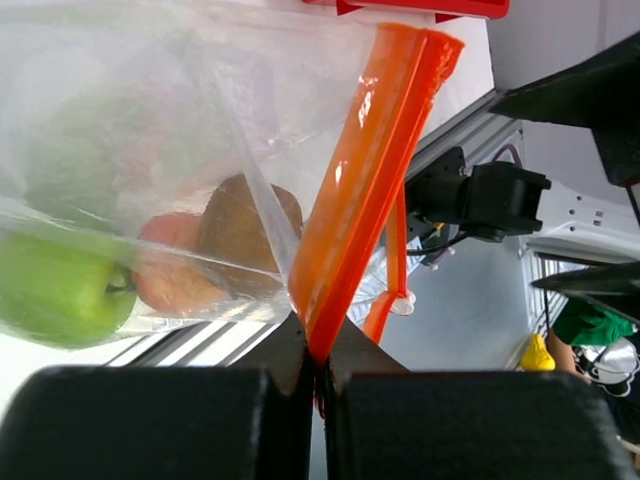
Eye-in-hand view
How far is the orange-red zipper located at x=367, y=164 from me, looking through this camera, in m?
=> 0.086 meters.
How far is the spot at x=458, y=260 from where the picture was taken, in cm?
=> 66.3 centimeters.
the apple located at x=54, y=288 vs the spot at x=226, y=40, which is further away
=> The spot at x=226, y=40.
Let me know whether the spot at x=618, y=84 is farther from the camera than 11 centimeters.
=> Yes.
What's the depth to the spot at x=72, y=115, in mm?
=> 293 millimeters.
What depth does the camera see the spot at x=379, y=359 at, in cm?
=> 8.4 centimeters.
